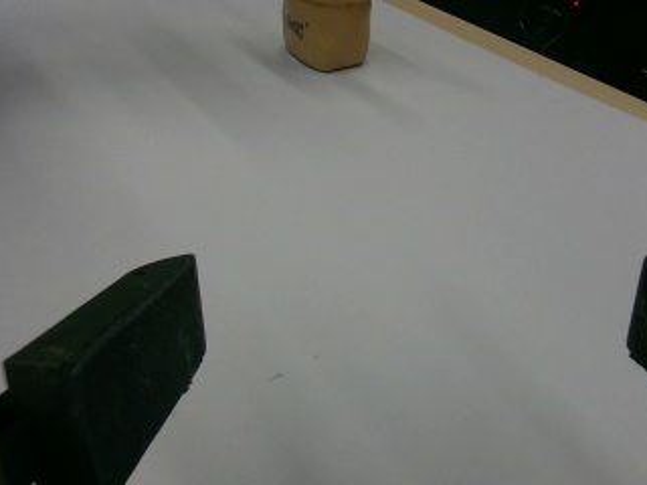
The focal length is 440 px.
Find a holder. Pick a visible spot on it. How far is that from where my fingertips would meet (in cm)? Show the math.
Where the fingertips would meet: pixel (411, 275), depth ≈ 11.2 cm
Holder: pixel (326, 31), depth ≈ 36.5 cm
Ahead = object depth − fingertip depth = 36.5 − 11.2 = 25.3 cm
Right of the fingertips ≈ -5.0 cm
Down from the fingertips ≈ -18.5 cm
Distance = √(ahead² + right² + down²) = √(25.3² + (-5.0)² + (-18.5)²) = 31.7 cm
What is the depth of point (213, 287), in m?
0.214
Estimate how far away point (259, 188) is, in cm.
27.0
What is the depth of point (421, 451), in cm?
16.7
